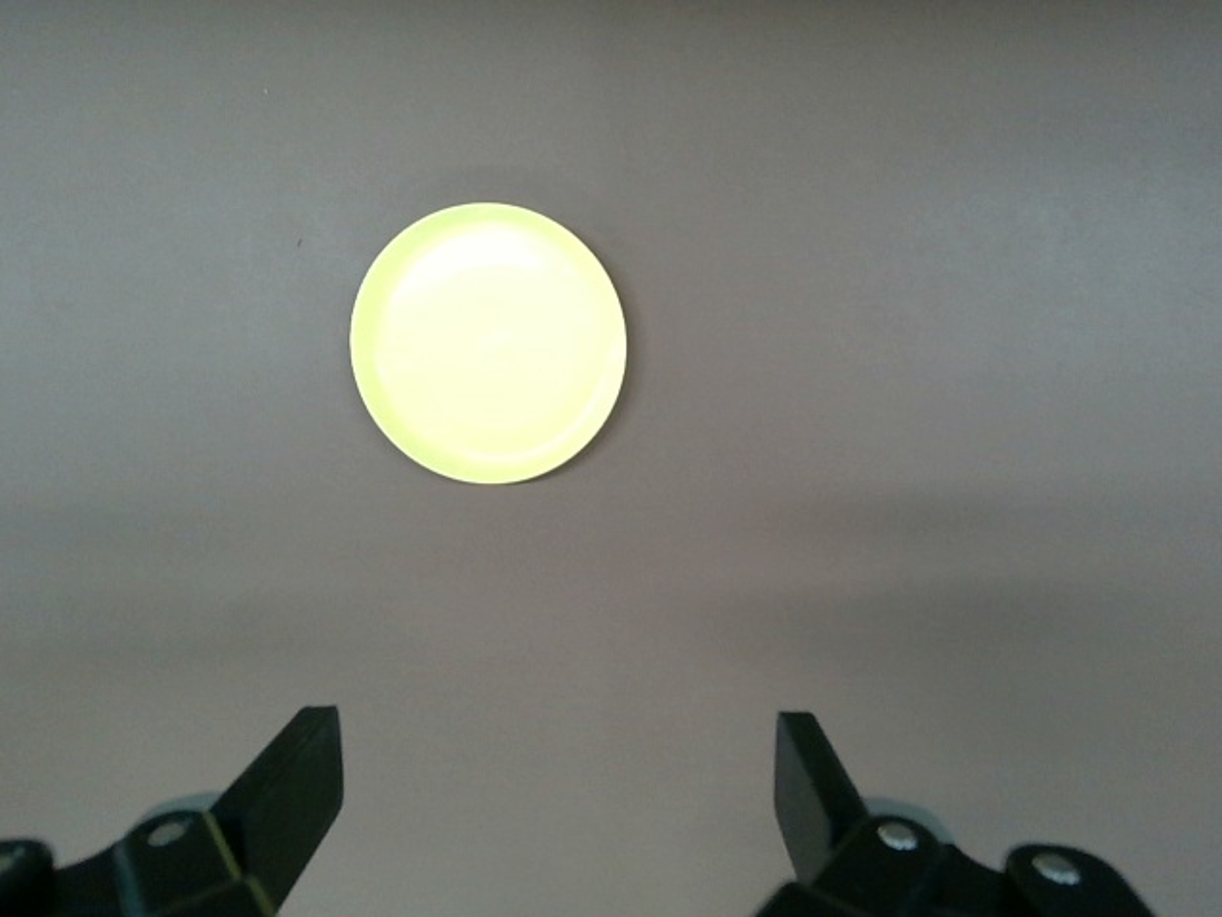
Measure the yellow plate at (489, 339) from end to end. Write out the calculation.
True span ≈ 18.5 cm
Endpoints: (389, 244), (587, 443)
Apparent span = √((587 - 389)² + (443 - 244)²) = 281 px
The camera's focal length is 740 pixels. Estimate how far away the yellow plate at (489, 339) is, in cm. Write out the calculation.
Distance from the camera = focal length × true span / apparent span = 740 × 18.5 / 281 = 48.7 cm
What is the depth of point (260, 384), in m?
0.514
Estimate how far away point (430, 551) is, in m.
0.527
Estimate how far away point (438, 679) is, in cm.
54.0
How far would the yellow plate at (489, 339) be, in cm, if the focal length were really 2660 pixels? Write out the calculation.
Distance from the camera = focal length × true span / apparent span = 2660 × 18.5 / 281 = 175.1 cm
